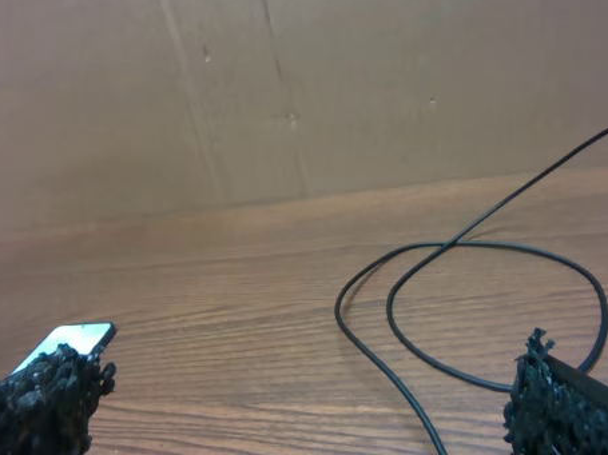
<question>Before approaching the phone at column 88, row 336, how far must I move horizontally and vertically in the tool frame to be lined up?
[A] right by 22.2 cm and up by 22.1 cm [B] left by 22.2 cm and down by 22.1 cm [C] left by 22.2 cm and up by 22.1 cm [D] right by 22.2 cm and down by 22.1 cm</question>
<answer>[B]</answer>
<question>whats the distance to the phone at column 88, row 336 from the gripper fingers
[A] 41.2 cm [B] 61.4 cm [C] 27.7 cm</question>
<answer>[A]</answer>
